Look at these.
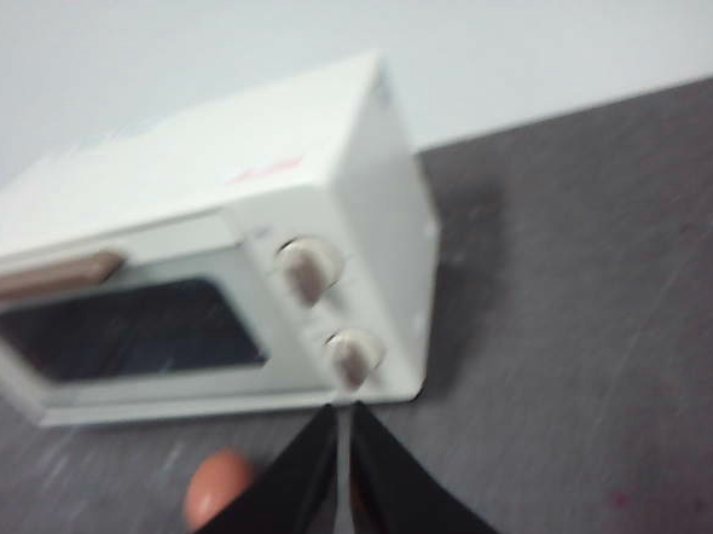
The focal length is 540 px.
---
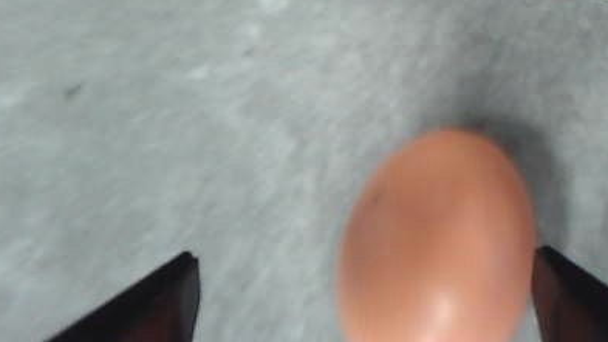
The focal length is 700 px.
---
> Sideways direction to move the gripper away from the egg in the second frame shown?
left
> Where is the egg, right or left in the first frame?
left
